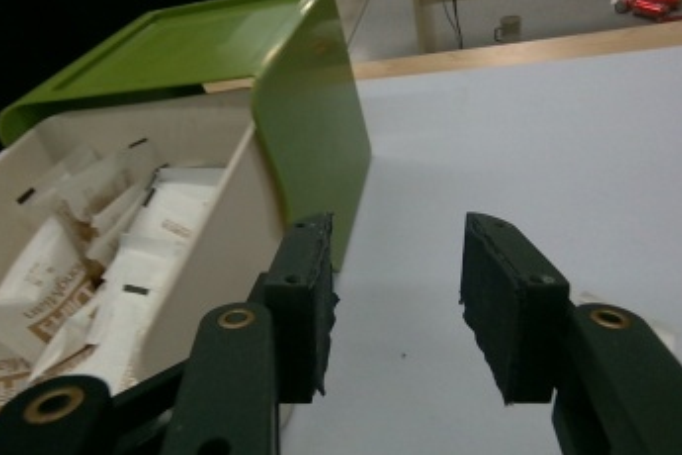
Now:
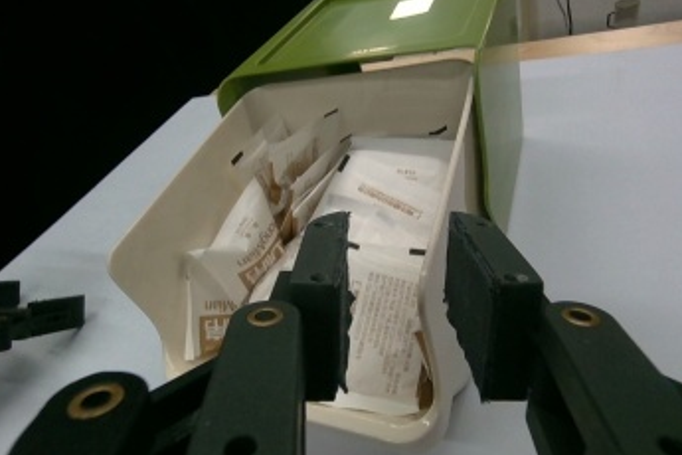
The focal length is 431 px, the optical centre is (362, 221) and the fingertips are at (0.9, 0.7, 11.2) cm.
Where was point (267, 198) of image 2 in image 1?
[73, 237]
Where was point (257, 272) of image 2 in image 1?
[56, 321]
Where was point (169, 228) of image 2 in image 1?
out of view
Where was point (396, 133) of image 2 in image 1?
[212, 162]
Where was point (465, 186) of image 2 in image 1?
[267, 214]
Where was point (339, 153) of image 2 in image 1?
[147, 186]
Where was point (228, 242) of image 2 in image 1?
[14, 292]
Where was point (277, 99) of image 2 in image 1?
[81, 128]
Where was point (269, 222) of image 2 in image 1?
[72, 264]
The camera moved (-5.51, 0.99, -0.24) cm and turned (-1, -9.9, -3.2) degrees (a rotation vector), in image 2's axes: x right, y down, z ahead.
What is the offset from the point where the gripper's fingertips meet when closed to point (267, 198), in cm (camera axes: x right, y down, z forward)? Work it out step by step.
Same point in image 1: (73, 237)
Lens distortion: small
With the camera's turn undone = (73, 237) rotated by (1, 9.9, 3.2) degrees = (170, 216)
Parallax in x = 170 - 267 = -97 px
Pixels from centre = 170 - 362 = -192 px
Depth = (focal length · move right - pixels from centre · move ahead) / parallax = (431 · (-5.51) - (-192) · (-0.24)) / (-97) = (-2374.81 - 46.08) / (-97) = -2420.89 / (-97) = 25.0 cm
Right of the camera = (x - centre x) · depth / focal length = (267 - 362) · 25.0 / 431 = -5.5 cm
Down from the camera = (y - centre y) · depth / focal length = (198 - 221) · 25.0 / 431 = -1.3 cm
From the fingertips = (right, down, depth) - fingertips = (-5.5, -1.3, 25.0) - (0.9, 0.7, 11.2) = (-6.4, -2.0, 13.8) cm
Between the fingers? no
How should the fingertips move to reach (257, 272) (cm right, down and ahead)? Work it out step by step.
Same point in image 1: (56, 321)
Lens distortion: small
With the camera's turn undone = (56, 321) rotated by (1, 9.9, 3.2) degrees = (153, 290)
Parallax in x = 153 - 257 = -104 px
Pixels from centre = 153 - 362 = -209 px
Depth = (focal length · move right - pixels from centre · move ahead) / parallax = (431 · (-5.51) - (-209) · (-0.24)) / (-104) = (-2374.81 - 50.16) / (-104) = -2424.97 / (-104) = 23.3 cm
Right of the camera = (x - centre x) · depth / focal length = (257 - 362) · 23.3 / 431 = -5.7 cm
Down from the camera = (y - centre y) · depth / focal length = (272 - 221) · 23.3 / 431 = 2.8 cm
From the fingertips = (right, down, depth) - fingertips = (-5.7, 2.8, 23.3) - (0.9, 0.7, 11.2) = (-6.6, 2.1, 12.1) cm
Between the fingers? no
